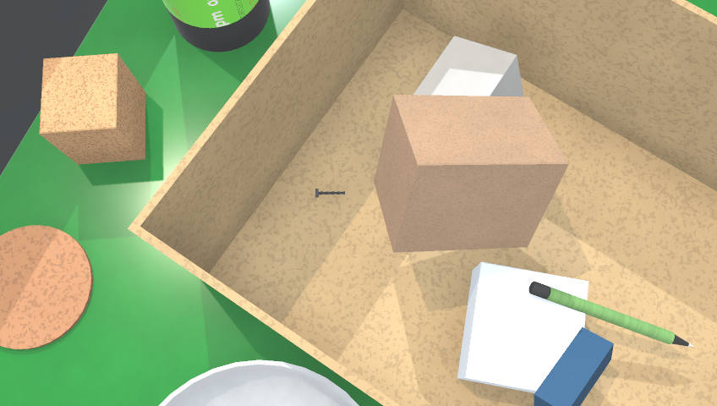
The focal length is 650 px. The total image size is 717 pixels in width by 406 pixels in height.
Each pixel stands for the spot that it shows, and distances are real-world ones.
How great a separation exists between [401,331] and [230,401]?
13.8cm

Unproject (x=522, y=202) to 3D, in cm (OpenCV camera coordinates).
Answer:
(10.5, 0.0, 41.5)

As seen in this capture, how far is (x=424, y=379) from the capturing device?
49.4 centimetres

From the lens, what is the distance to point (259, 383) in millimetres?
469

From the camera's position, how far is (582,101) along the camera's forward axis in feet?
1.770

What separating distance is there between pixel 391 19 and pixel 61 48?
0.432 metres

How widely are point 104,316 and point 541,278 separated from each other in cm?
33.8

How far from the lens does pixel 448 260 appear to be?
0.519 metres

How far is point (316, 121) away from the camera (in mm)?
541

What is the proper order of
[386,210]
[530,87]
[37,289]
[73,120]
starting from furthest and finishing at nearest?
[530,87]
[37,289]
[73,120]
[386,210]

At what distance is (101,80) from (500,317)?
0.344 metres

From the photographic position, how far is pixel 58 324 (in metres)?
0.503

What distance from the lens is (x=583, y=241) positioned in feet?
1.719

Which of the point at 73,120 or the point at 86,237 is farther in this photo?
the point at 86,237

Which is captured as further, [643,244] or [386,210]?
[643,244]

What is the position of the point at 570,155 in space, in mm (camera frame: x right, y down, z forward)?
(178, -40, 544)

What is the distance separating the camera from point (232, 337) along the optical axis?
1.657 ft

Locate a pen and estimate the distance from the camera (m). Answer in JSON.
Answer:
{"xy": [605, 314], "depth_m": 0.467}

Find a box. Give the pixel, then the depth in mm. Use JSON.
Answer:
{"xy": [93, 109], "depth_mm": 480}
